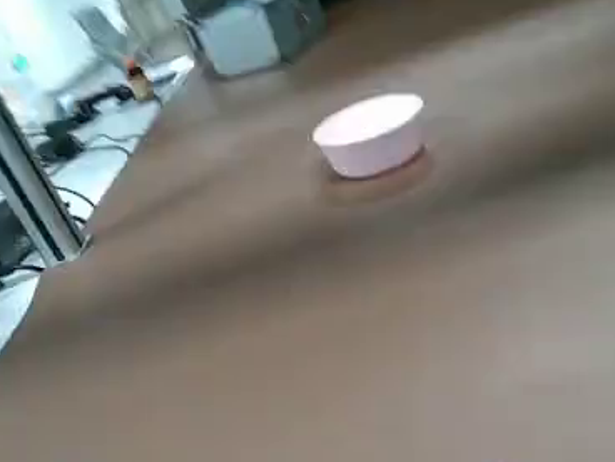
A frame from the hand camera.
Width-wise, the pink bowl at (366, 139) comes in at 9.6 cm.
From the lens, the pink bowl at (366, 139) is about 64.0 cm away.
